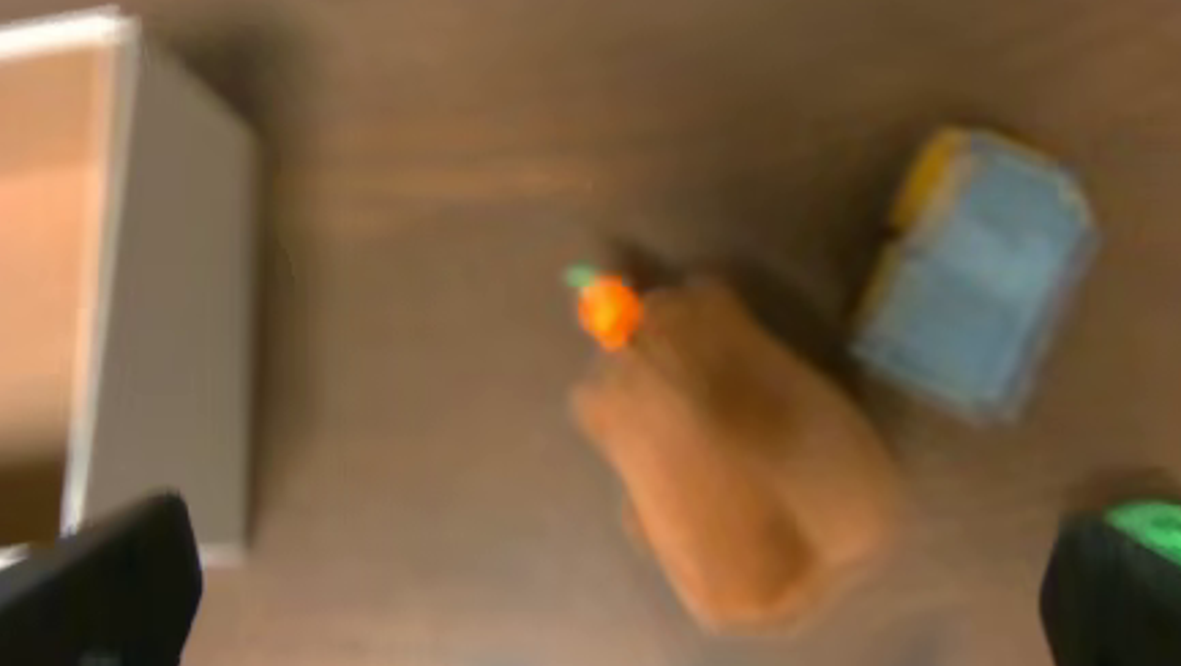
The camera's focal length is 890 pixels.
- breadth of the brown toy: 0.10 metres.
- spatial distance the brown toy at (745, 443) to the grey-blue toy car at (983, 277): 0.09 metres.
